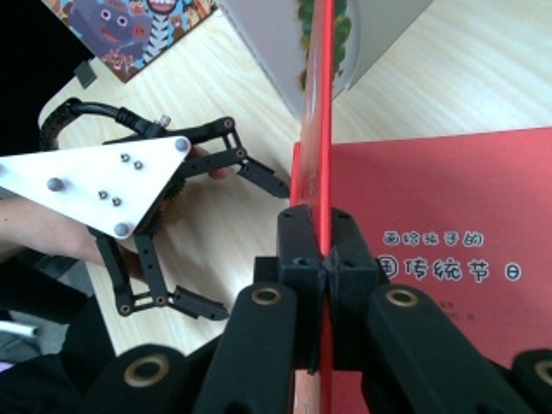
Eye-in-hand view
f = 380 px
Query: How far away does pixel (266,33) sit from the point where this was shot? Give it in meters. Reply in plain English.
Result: Pixel (266,33) lies at roughly 0.222 m from the camera.
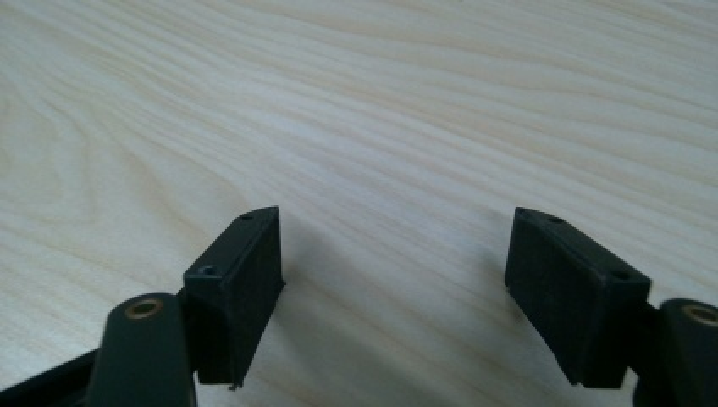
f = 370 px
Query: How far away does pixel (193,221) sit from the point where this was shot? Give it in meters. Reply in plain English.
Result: Pixel (193,221) lies at roughly 0.115 m from the camera.
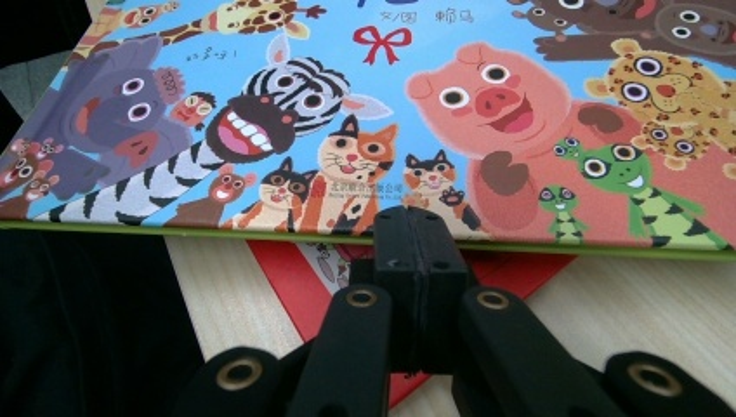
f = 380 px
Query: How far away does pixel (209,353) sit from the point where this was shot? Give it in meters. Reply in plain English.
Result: Pixel (209,353) lies at roughly 0.131 m from the camera.
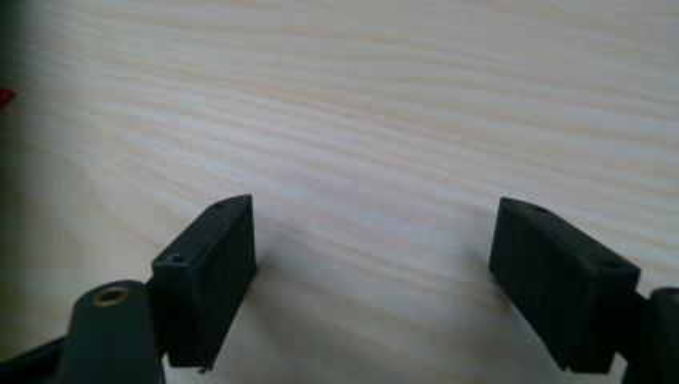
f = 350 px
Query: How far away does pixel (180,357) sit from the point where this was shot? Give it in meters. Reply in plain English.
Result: Pixel (180,357) lies at roughly 0.064 m from the camera.
